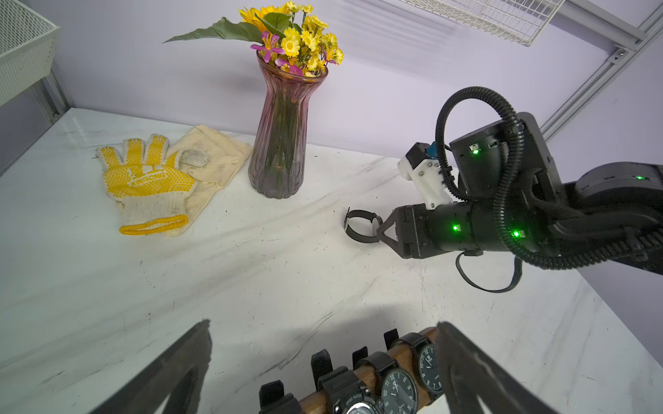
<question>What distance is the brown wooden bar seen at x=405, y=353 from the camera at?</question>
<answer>Estimated at 240 mm.</answer>
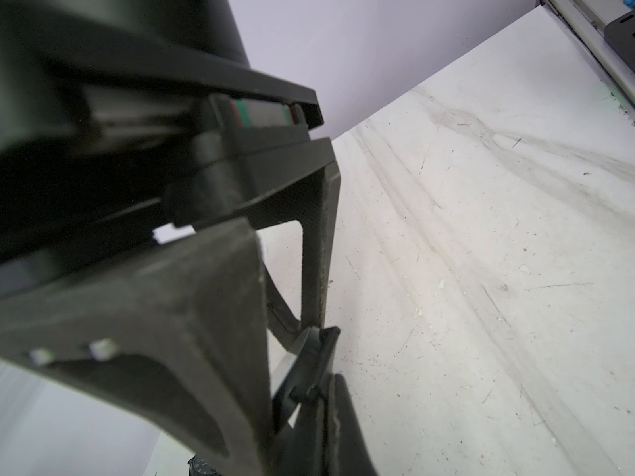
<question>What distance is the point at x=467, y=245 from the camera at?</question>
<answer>Estimated at 275 mm.</answer>
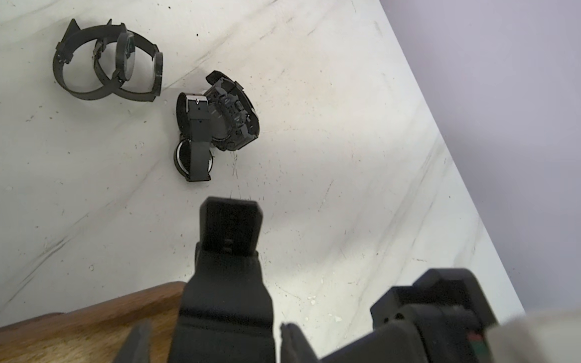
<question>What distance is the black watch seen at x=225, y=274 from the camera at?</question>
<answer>Estimated at 107 mm.</answer>
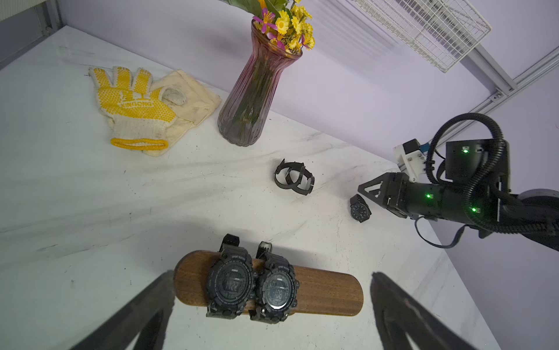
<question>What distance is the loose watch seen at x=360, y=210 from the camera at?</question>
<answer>Estimated at 495 mm.</answer>
